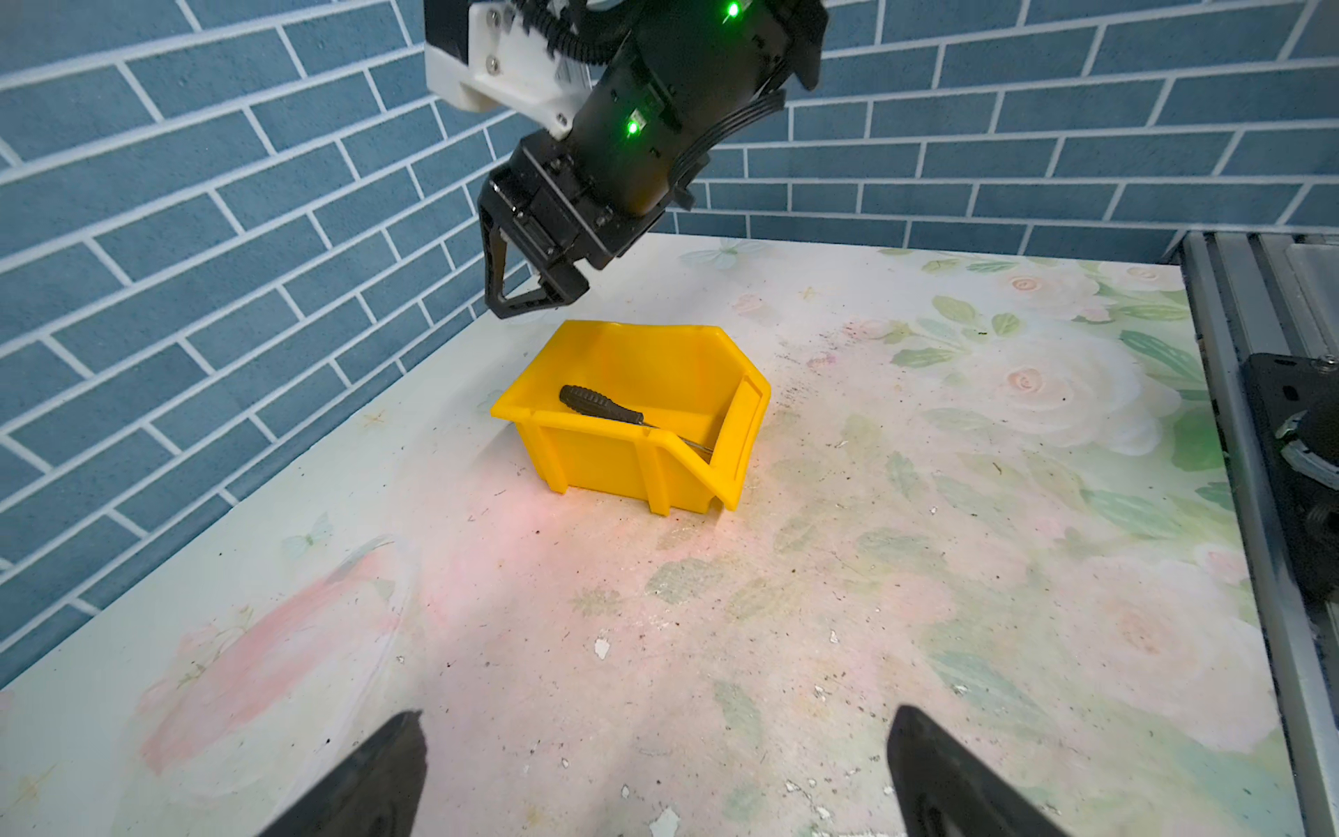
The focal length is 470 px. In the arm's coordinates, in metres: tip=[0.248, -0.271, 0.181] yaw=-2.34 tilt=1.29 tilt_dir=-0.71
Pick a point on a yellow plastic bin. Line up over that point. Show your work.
Yellow plastic bin: at (676, 373)
Going straight down, the gripper lands: below the picture
Offset right in the picture ≈ -0.003 m
Offset up in the picture ≈ 0.281 m
Picture right, in the arm's axes = (cos(yaw), sin(yaw)) = (cos(-2.34), sin(-2.34)) = (-0.696, -0.718)
Picture up, in the arm's axes = (-sin(yaw), cos(yaw)) = (0.718, -0.696)
Move = offset right * picture right + offset up * picture up = -0.003 * (-0.696, -0.718) + 0.281 * (0.718, -0.696) = (0.204, -0.193) m
Target = tip + move = (0.248, -0.271) + (0.204, -0.193) = (0.452, -0.464) m
Length of the move = sqrt(0.204^2 + (-0.193)^2) = 0.281 m
Lined up before moving (within 0.02 m)? 0.281 >= 0.02, so no
